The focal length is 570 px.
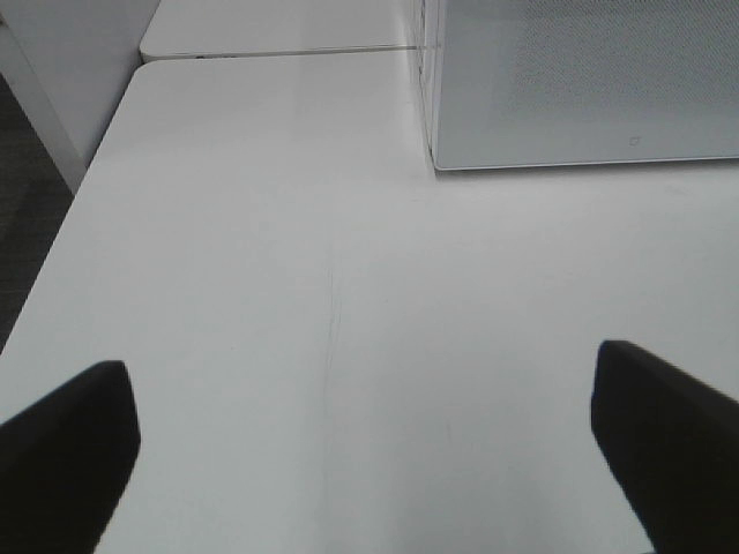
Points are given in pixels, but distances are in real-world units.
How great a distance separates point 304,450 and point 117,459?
0.903ft

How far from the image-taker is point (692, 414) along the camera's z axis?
0.294ft

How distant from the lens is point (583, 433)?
37.0cm

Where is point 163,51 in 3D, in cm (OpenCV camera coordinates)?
(-26.8, -26.4, 75.5)

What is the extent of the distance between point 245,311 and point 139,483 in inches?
5.53

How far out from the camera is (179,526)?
34.5 cm

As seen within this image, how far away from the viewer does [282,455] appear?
1.218 ft

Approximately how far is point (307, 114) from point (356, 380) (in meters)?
0.337

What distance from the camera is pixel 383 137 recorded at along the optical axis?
0.593m

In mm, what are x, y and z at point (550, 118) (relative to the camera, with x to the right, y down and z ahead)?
(157, -115, 491)

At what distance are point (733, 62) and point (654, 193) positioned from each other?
11.8 cm

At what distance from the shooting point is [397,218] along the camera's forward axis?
512mm

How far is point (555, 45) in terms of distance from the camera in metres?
0.436

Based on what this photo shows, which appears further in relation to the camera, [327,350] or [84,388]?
[327,350]

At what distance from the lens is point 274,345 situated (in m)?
0.428

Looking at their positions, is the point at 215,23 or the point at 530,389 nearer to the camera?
the point at 530,389

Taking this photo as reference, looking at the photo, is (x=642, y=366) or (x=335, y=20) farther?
(x=335, y=20)

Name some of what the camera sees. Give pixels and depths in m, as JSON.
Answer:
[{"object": "table", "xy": [290, 231], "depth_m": 0.509}]
